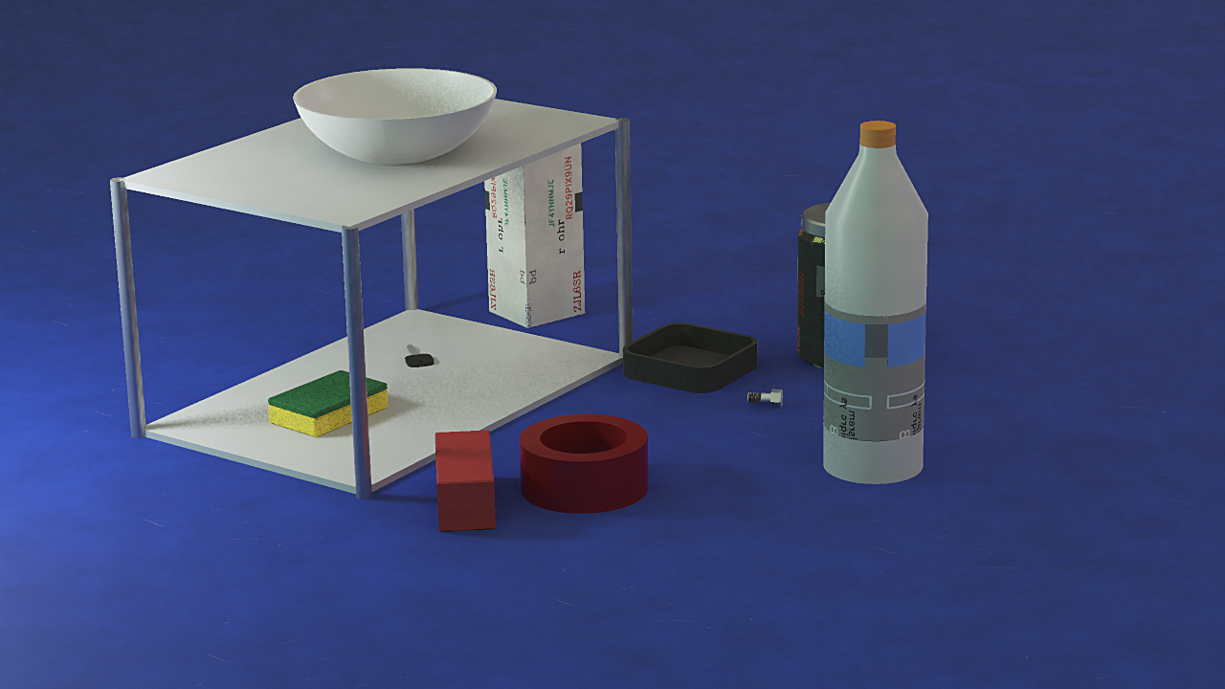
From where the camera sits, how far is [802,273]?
104.30 inches

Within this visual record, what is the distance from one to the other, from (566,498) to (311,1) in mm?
2068

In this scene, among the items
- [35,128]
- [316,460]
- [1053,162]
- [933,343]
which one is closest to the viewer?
[316,460]

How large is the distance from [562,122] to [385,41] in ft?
4.70

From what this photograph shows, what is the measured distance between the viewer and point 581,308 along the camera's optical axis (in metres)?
2.83

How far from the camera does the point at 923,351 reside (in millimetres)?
2379

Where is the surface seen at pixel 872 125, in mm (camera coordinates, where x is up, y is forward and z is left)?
(185, 2328, -220)

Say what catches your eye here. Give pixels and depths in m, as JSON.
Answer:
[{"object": "bolt", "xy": [768, 398], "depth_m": 2.567}, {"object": "bowl", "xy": [395, 102], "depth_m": 2.582}]

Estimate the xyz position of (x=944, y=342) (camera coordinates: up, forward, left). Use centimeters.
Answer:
(0.2, 273.3, -33.0)

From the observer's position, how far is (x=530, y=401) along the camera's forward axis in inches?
101.55

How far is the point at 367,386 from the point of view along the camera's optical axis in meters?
2.56

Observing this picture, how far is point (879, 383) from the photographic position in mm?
2361

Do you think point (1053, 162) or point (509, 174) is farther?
point (1053, 162)

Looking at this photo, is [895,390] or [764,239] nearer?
[895,390]

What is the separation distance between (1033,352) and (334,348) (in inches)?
27.18

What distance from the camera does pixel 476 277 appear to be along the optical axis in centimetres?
295.5

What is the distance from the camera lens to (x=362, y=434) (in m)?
2.36

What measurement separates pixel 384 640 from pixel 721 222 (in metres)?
1.11
